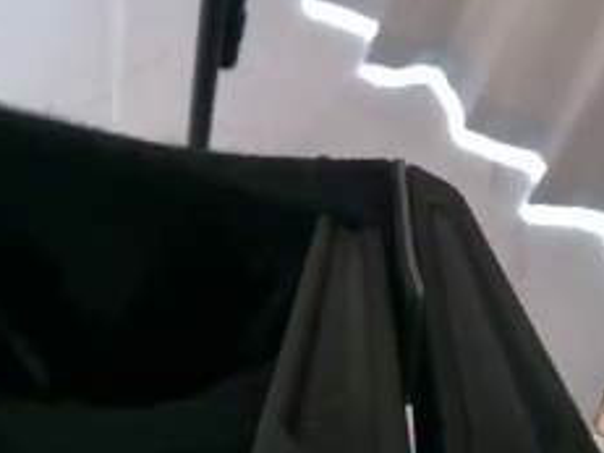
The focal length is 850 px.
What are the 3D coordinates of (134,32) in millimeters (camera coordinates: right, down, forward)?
(-296, -347, 1512)

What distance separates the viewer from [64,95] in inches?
55.48

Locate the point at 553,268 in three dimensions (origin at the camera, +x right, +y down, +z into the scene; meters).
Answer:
(0.401, 0.064, 1.348)

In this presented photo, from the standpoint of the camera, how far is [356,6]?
161.5 centimetres

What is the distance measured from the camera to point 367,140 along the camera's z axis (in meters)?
1.450

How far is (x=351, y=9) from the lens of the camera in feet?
5.327

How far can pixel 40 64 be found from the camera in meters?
1.443

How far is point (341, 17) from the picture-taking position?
1.615m

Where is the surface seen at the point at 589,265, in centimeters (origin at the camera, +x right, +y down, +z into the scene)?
(46.4, 6.1, 136.0)

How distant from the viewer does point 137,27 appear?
1521 mm

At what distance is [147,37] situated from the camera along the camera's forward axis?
4.945ft

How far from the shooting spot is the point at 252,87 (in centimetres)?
148.6
